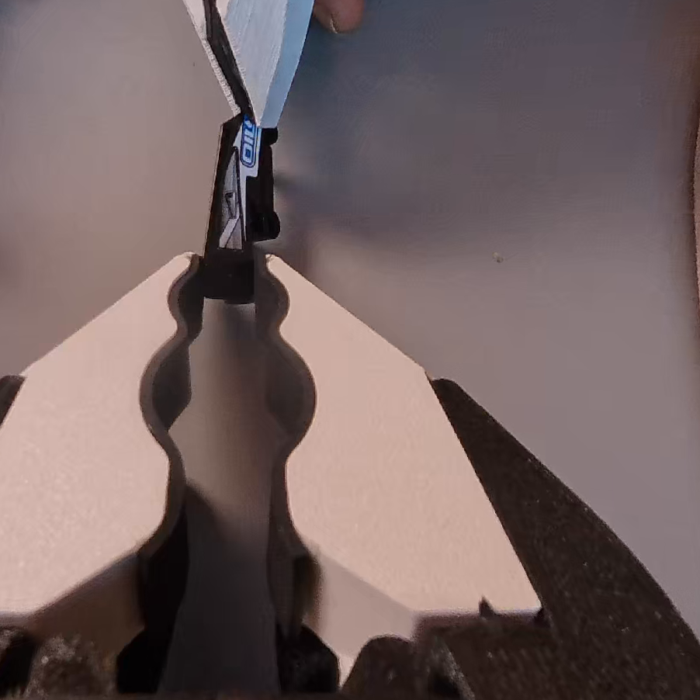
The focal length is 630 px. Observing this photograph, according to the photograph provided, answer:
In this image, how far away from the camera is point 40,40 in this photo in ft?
0.508

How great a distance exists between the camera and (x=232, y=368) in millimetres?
156

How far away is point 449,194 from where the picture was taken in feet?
0.617

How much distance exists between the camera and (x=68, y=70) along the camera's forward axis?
0.156 m

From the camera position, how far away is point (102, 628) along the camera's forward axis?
0.216 ft

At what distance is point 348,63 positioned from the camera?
0.610 ft

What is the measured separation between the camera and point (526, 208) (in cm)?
19.6
